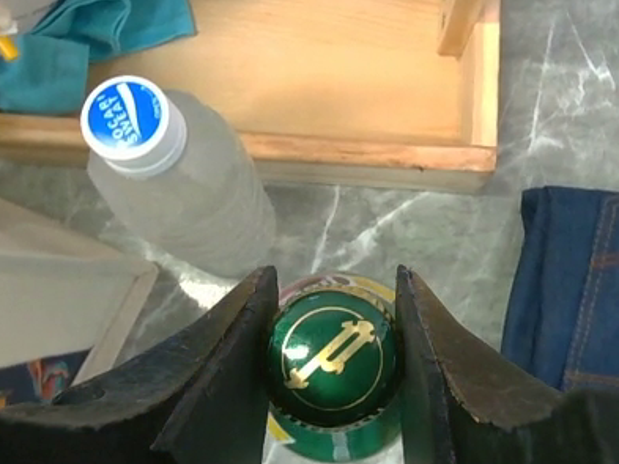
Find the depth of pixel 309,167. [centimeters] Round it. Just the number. 38
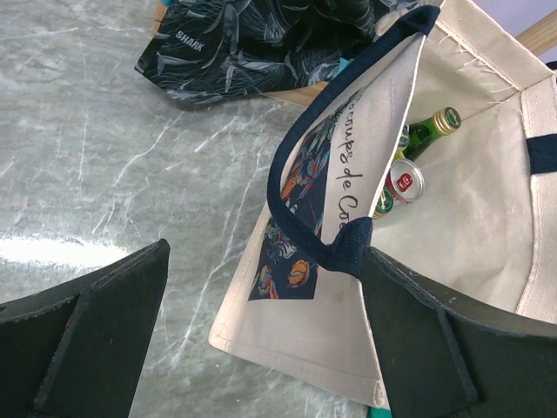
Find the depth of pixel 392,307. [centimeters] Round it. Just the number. 11
